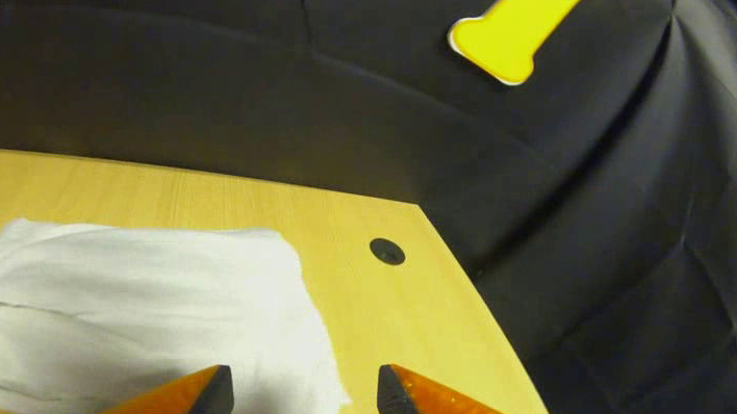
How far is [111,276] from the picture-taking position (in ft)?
0.67

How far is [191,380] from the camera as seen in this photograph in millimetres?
107

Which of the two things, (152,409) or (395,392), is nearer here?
(152,409)

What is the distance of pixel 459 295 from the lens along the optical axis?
1.523 feet

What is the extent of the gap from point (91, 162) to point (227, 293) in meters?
0.27

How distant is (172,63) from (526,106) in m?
0.44

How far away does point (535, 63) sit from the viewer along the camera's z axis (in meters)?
0.35

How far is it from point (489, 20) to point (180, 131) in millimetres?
365

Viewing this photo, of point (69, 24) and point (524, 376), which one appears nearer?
point (69, 24)

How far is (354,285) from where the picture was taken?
0.38 meters

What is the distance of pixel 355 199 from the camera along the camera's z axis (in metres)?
0.50

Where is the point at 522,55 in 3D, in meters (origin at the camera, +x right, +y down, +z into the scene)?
(0.195, -0.208, 0.338)

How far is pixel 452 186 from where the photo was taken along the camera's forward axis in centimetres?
52.7

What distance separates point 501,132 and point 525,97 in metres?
0.07

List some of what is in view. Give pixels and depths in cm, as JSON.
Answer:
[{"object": "white trousers", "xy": [134, 326], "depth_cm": 18.5}, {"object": "yellow wooden table", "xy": [435, 332], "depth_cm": 38.3}]

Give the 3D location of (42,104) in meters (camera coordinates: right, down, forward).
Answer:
(-0.328, -0.133, 0.203)

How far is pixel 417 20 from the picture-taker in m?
0.28

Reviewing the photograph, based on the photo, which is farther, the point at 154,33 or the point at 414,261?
the point at 414,261
